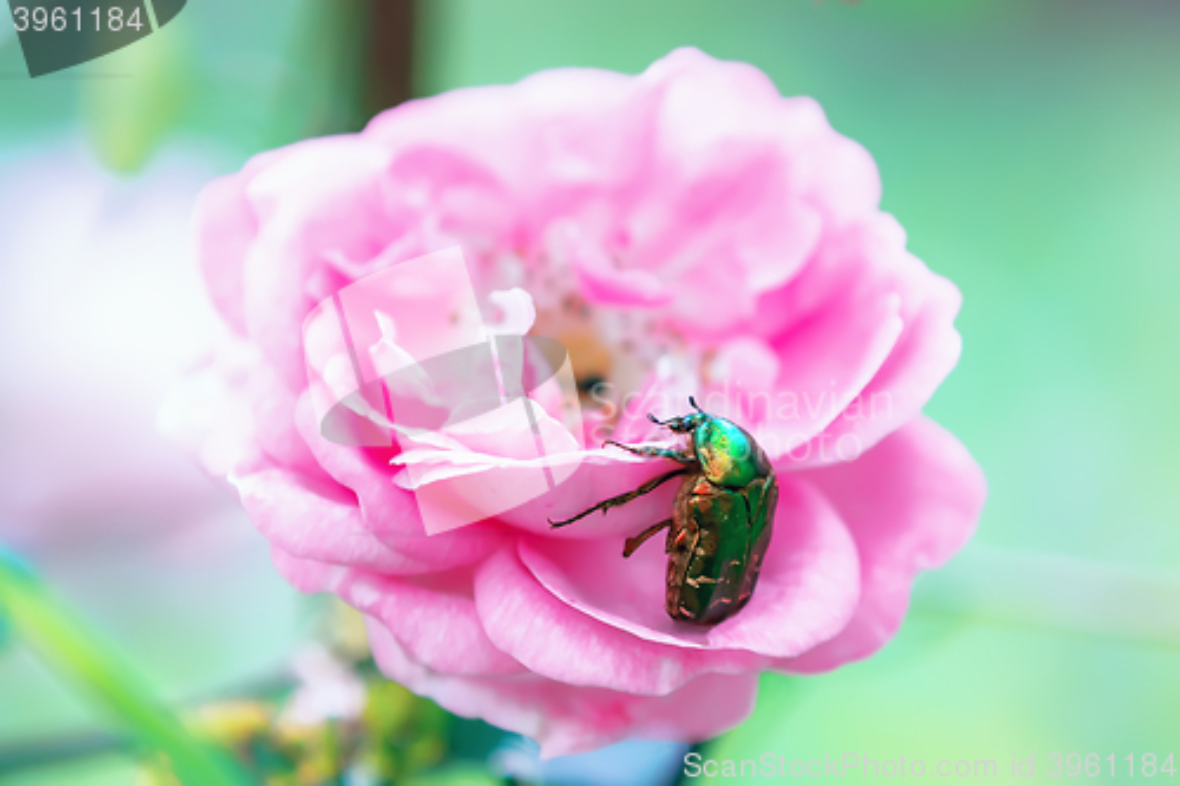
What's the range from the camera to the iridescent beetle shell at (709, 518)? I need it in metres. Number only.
0.080
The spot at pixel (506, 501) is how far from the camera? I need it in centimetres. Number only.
8.0
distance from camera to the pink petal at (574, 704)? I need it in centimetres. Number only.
8.8
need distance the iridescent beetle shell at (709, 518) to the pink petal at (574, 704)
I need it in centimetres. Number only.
2.1
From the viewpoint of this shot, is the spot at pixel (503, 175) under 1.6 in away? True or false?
False
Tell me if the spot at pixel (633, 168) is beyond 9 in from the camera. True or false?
False
